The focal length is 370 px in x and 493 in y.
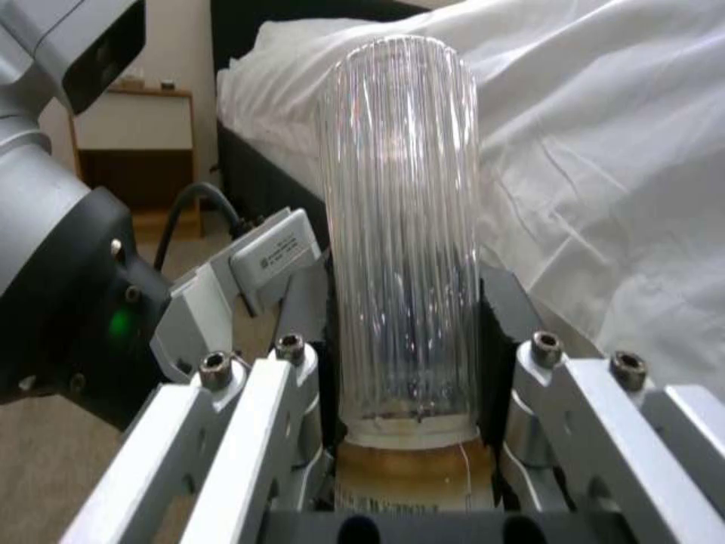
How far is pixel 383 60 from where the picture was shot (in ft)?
0.309

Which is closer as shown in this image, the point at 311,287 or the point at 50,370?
the point at 311,287

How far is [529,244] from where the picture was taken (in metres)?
0.250

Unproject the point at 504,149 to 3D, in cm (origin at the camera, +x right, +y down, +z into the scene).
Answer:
(10.6, -6.8, 27.6)

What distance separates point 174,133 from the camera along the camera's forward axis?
129.2 centimetres

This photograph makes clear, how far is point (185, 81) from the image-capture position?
1.541 m

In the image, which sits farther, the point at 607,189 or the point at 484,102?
the point at 484,102

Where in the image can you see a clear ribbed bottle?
(401,242)

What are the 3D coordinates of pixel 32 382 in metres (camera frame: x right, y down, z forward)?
(-0.143, 0.037, 0.157)

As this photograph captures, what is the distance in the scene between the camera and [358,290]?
0.094 m

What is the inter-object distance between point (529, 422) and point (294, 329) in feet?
0.176

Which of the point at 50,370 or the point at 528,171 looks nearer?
the point at 50,370

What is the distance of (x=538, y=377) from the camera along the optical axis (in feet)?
0.238

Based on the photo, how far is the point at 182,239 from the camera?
4.566 feet

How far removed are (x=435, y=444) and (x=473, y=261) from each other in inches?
1.43

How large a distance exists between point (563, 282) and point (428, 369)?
0.167m

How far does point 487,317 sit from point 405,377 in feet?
0.077

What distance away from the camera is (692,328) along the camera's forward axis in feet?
0.555
